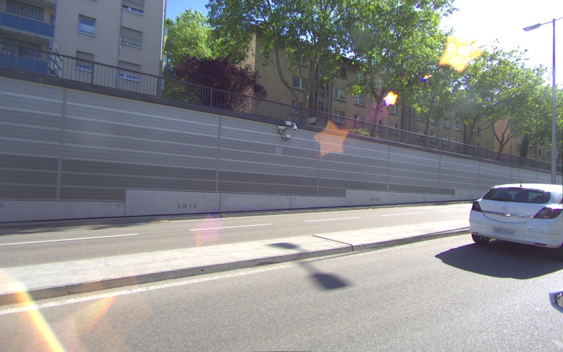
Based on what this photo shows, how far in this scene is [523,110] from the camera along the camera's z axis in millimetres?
37353

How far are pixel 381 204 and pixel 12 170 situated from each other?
18067 millimetres

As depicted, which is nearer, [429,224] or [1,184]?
[429,224]

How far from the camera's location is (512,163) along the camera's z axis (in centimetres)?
2948

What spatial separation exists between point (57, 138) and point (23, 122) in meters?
1.06

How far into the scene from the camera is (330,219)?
36.6 feet

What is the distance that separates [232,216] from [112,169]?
517 cm

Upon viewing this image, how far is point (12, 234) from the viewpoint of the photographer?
8067 millimetres

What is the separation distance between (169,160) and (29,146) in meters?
4.73

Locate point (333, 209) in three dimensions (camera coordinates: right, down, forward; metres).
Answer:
(2.74, 1.67, 15.81)

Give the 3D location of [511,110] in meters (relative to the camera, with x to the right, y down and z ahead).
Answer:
(26.98, -7.74, 34.21)

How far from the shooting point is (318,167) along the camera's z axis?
16921mm

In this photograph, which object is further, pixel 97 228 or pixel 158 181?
pixel 158 181

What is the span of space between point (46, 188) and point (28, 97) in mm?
3185

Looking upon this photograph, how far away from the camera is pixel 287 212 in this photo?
1474 cm

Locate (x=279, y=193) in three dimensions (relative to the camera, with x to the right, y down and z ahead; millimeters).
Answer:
(-257, 792, 15531)

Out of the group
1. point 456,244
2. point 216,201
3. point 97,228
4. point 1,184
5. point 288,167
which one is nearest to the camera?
point 456,244

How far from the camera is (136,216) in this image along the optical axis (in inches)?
457

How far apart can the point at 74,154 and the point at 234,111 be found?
680cm

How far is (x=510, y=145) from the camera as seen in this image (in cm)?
5915

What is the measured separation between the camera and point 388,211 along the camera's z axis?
14595mm

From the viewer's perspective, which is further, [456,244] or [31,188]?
[31,188]

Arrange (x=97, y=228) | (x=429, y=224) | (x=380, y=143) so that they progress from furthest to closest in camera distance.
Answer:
(x=380, y=143) → (x=97, y=228) → (x=429, y=224)
